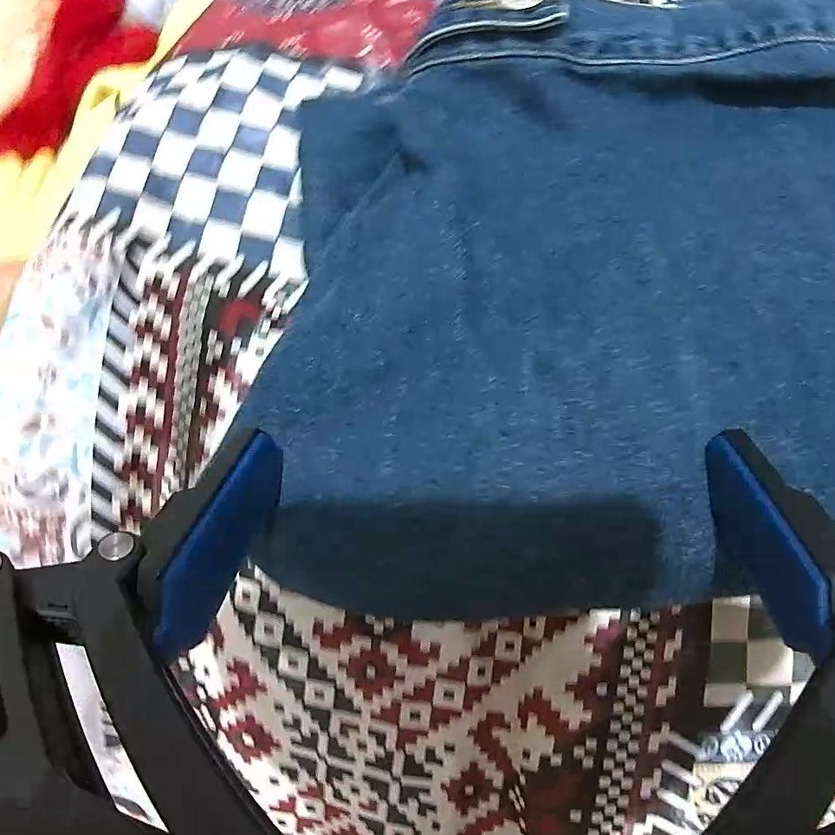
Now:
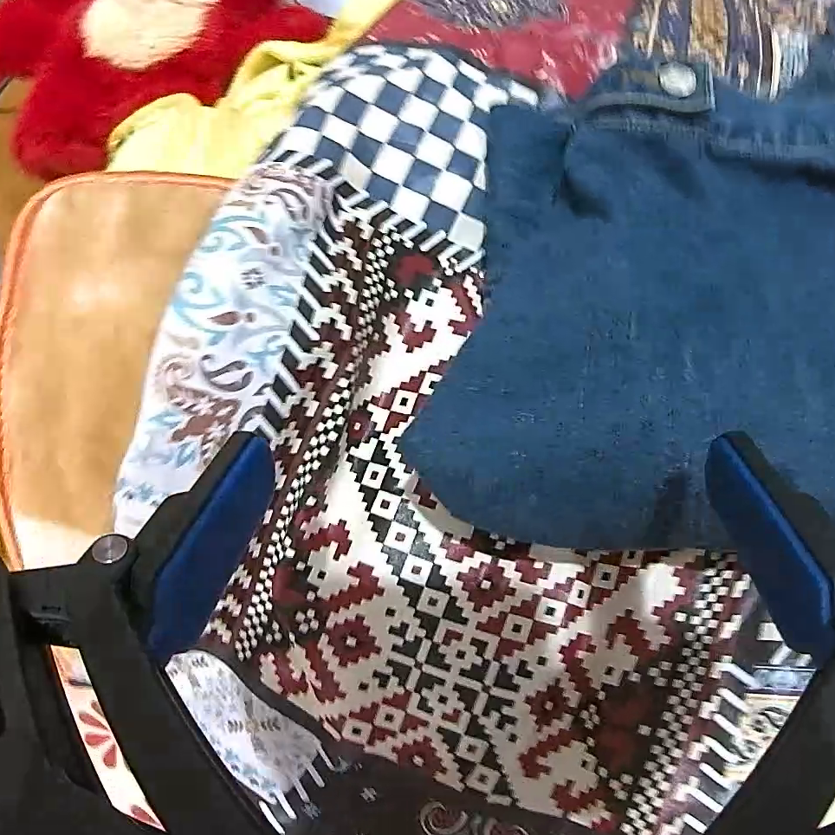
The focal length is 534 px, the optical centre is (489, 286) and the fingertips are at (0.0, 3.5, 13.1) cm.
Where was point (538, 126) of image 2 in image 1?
[356, 114]
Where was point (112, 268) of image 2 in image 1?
out of view
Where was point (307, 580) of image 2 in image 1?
[195, 677]
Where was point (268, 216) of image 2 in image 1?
[54, 299]
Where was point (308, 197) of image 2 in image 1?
[96, 266]
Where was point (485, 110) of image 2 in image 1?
[293, 110]
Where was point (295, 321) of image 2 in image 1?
[99, 414]
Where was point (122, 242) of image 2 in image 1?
out of view
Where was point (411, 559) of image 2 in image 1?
[285, 651]
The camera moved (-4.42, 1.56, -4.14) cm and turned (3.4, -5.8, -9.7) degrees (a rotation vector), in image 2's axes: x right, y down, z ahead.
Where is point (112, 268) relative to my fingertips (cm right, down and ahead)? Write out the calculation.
In image 1: out of view, so can't triangulate
Depth ≈ 15.9 cm
Right of the camera ≈ -13.8 cm
Down from the camera ≈ -0.7 cm
Offset = (right, down, depth) - fingertips = (-13.8, -0.7, 15.9) - (0.0, 3.5, 13.1) = (-13.8, -4.2, 2.8) cm
Would the fingertips close on that exact spot? no
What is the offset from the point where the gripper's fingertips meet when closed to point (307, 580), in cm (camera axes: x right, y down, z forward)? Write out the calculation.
In image 1: (195, 677)
Lens distortion: too large to triangulate
Depth ≈ 16.9 cm
Right of the camera ≈ -6.8 cm
Down from the camera ≈ 11.0 cm
Offset = (right, down, depth) - fingertips = (-6.8, 11.0, 16.9) - (0.0, 3.5, 13.1) = (-6.8, 7.5, 3.8) cm
Would the fingertips close on that exact spot? no
